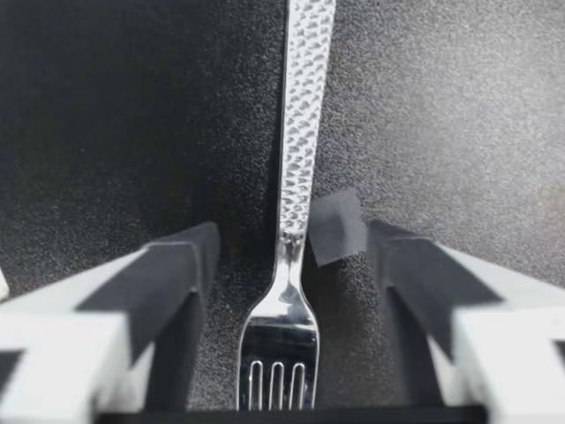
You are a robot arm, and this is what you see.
the surface at column 504, row 189–the surface at column 180, row 51 distance (cm): 10.8
distance from camera to the surface at column 391, row 180 (cm): 17.4
the surface at column 276, row 95 distance from viewpoint (cm): 16.8
the surface at column 180, row 51 camera range (cm): 16.4
the surface at column 504, row 189 depth value (cm): 17.7
estimated depth of the surface at column 508, row 90 (cm): 17.2
the surface at column 145, row 61 camera distance (cm): 16.4
